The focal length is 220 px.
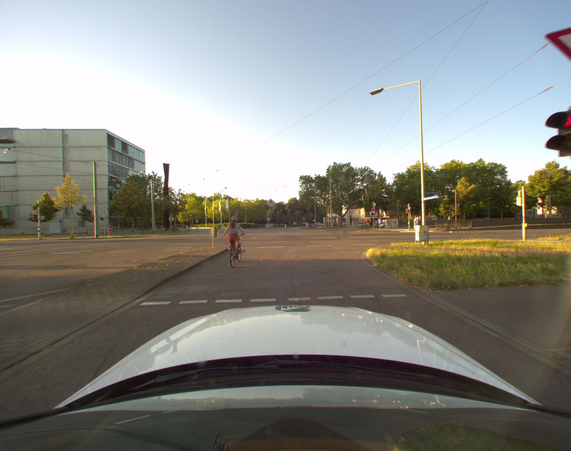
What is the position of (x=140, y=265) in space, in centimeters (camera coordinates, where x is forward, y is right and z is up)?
(747, -491, -135)

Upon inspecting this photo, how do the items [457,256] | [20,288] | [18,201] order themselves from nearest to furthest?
[20,288] → [457,256] → [18,201]

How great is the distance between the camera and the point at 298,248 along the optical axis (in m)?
12.3

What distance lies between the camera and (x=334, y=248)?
12.7 meters

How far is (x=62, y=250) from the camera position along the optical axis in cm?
1360

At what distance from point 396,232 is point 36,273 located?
85.1 ft

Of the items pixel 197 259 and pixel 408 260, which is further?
pixel 197 259

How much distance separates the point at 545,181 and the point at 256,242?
1344 inches

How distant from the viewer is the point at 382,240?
16.1 meters

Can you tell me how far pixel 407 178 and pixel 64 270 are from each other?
6263 cm

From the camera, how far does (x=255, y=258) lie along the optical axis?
9292 mm

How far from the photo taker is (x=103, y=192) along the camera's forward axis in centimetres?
5632

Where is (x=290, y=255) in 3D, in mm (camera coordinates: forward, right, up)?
(10178, 236, -1373)

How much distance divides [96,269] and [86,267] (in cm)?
93

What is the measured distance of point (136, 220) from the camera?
6020 centimetres

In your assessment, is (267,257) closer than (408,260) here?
No

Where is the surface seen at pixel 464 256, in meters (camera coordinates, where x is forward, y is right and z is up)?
(8.08, 6.84, -1.14)

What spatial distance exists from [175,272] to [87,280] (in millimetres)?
1940

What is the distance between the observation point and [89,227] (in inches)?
2216

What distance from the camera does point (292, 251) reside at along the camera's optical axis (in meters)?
11.4

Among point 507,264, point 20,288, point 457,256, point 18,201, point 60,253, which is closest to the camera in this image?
point 20,288

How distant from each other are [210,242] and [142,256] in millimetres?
6493

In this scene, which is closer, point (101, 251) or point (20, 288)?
point (20, 288)
